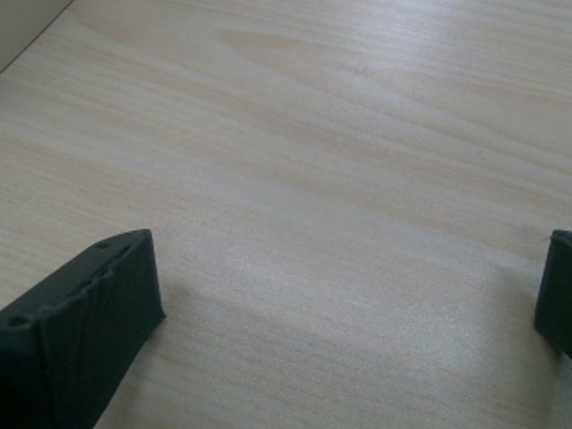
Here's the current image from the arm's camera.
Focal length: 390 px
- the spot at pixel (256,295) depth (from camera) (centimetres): 10
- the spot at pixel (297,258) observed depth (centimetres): 11
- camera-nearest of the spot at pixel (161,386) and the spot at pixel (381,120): spot at pixel (161,386)
